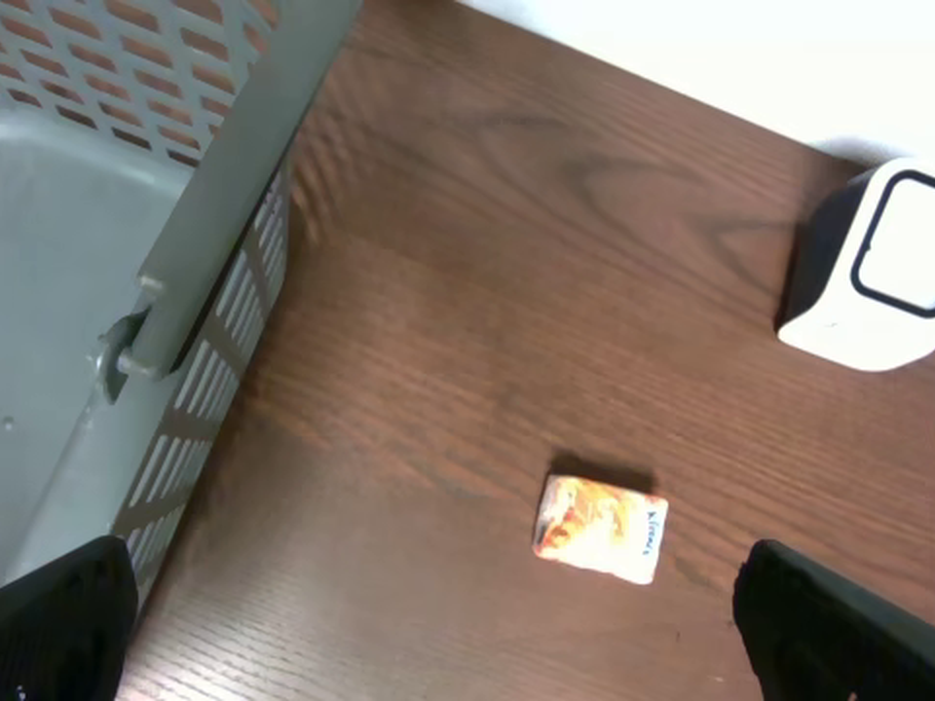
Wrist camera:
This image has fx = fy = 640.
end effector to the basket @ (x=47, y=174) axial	13.5 inches
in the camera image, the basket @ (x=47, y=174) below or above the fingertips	above
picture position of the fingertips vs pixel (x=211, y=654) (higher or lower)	higher
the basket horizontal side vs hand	left
